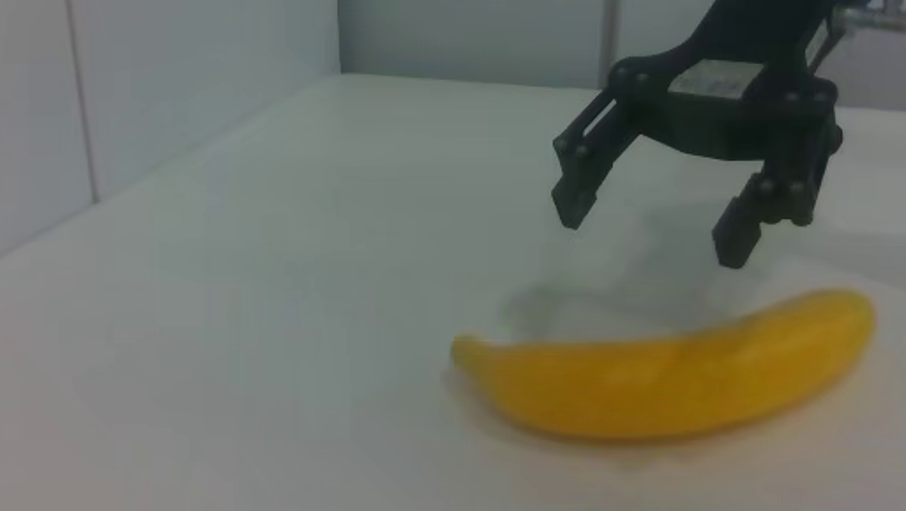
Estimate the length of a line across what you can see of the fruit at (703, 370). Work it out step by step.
Real size ≈ 15.5 cm
Edge pixels: (488, 398), (865, 350)
Apparent size = √((865 - 488)² + (398 - 350)²) = 380 px
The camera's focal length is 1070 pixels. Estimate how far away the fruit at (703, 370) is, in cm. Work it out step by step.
Distance from the camera = focal length × real size / apparent size = 1070 × 15.5 / 380 = 43.6 cm
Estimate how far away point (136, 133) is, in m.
0.683
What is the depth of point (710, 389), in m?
0.398
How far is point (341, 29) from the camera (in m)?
0.941
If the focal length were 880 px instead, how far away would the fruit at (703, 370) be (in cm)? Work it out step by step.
Distance from the camera = focal length × real size / apparent size = 880 × 15.5 / 380 = 35.9 cm
